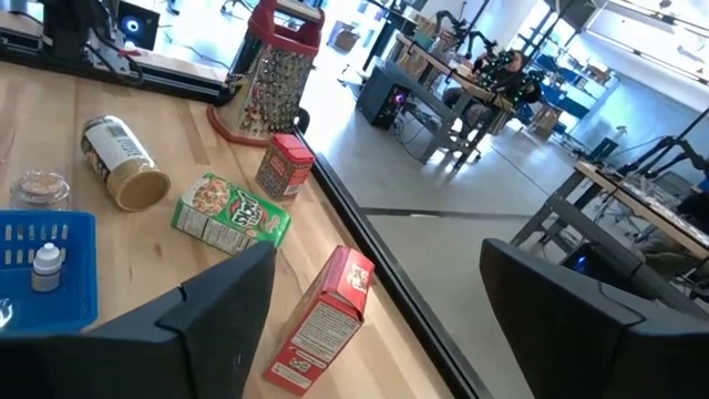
- How far from the camera would you say the surface at x=646, y=52 is?
- 4.23 m
- How far from the camera would you say the surface at x=461, y=31 is?
- 3.45 m
- How far from the camera would you say the surface at x=336, y=78 is?
- 4.31 m
